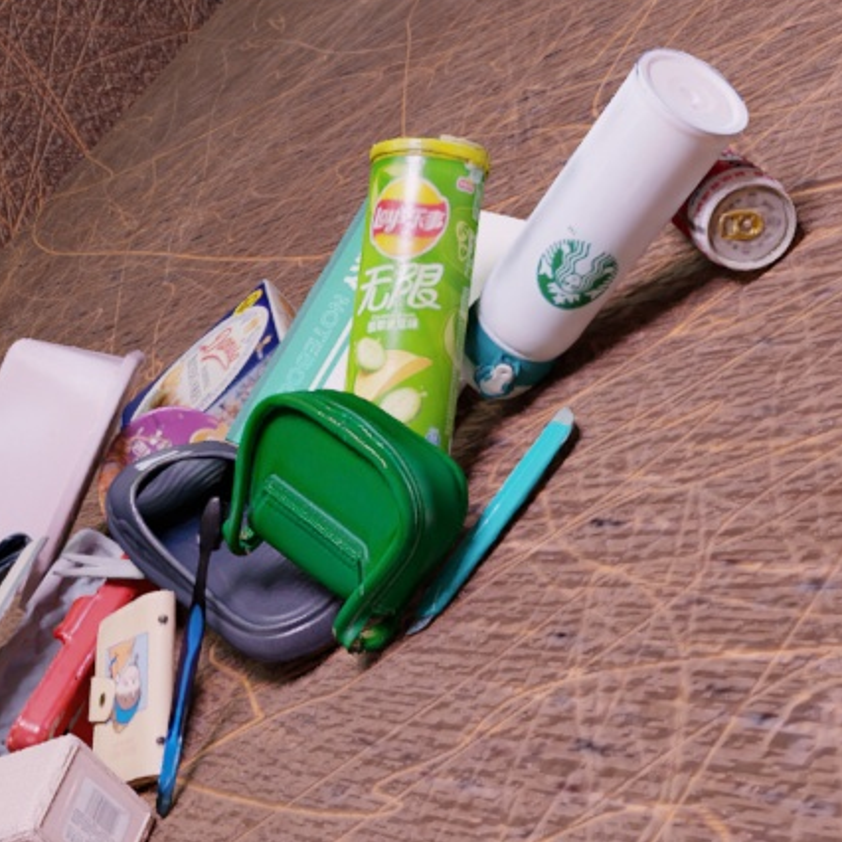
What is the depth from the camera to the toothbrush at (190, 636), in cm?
105.8
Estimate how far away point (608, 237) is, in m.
0.994
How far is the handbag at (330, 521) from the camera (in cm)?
100.3
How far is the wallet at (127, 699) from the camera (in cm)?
112.6
